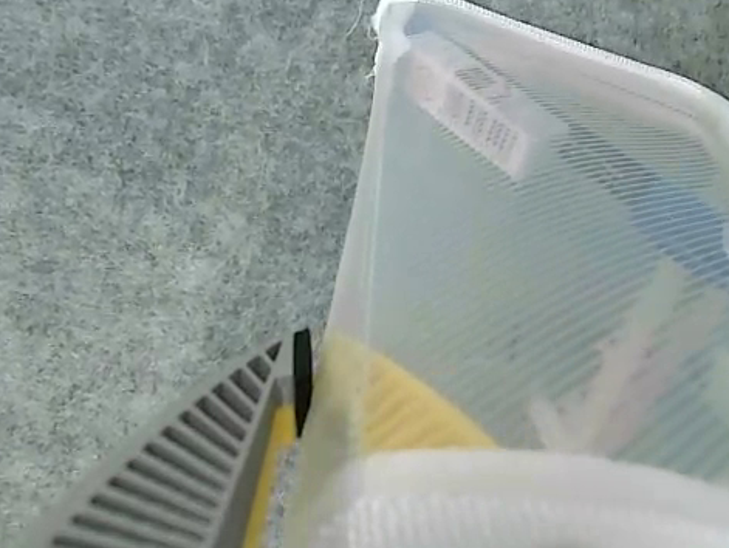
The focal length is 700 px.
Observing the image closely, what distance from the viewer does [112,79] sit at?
203mm

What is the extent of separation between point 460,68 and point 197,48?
0.268 ft

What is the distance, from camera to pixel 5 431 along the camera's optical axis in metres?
0.191

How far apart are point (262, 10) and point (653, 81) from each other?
0.111 meters

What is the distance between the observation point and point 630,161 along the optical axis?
182 millimetres

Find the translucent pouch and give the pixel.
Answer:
[559, 268]

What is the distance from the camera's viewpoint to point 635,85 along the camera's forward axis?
7.23 inches

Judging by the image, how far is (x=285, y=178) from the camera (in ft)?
0.689

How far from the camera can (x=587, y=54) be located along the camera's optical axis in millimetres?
193

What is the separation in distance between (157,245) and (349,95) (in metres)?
0.072

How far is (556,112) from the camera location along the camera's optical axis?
0.178 m

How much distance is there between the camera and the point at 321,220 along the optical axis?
20.9 centimetres

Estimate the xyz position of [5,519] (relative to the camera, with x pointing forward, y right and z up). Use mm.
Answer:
(197, -100, -69)

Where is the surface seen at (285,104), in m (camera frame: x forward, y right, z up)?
(0.209, -0.024, 0.051)

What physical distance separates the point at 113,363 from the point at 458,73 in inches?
4.71
